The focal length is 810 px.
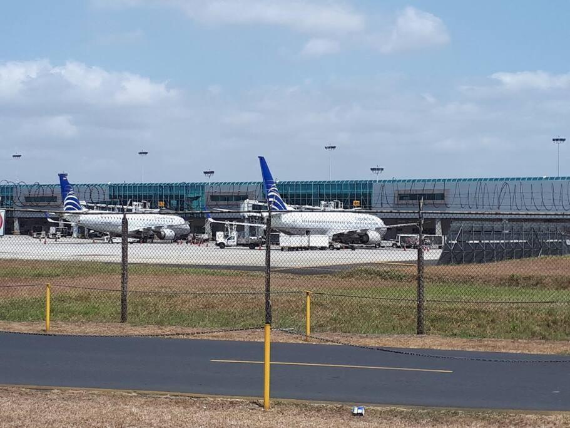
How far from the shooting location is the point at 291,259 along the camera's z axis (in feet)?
158

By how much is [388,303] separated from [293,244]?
47.9 meters

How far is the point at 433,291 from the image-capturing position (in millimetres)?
24328

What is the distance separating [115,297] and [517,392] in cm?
1368

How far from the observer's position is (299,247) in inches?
2660

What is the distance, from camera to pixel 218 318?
699 inches

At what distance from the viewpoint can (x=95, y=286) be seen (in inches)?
1027

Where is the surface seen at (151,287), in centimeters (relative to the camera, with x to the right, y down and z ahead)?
(-412, 227, 2486)

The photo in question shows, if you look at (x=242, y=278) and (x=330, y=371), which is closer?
(x=330, y=371)

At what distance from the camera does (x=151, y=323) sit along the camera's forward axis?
1697cm

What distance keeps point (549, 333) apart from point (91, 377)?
910 cm

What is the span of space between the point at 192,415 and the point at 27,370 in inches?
148

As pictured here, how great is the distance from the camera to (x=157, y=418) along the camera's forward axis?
27.5 ft

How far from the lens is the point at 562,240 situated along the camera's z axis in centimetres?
4856

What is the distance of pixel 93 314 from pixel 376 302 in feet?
22.5

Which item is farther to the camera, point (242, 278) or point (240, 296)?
point (242, 278)

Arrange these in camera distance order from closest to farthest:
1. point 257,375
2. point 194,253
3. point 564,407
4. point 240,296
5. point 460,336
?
point 564,407, point 257,375, point 460,336, point 240,296, point 194,253

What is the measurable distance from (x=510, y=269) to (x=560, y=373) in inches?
873

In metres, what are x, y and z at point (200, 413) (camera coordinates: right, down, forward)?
(-0.91, 2.14, 8.68)

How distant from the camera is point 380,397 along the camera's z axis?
31.8 feet

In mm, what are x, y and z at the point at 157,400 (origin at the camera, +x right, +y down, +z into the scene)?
(-1483, 2159, 9398)

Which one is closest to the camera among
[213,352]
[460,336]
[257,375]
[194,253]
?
[257,375]

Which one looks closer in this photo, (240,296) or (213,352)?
(213,352)
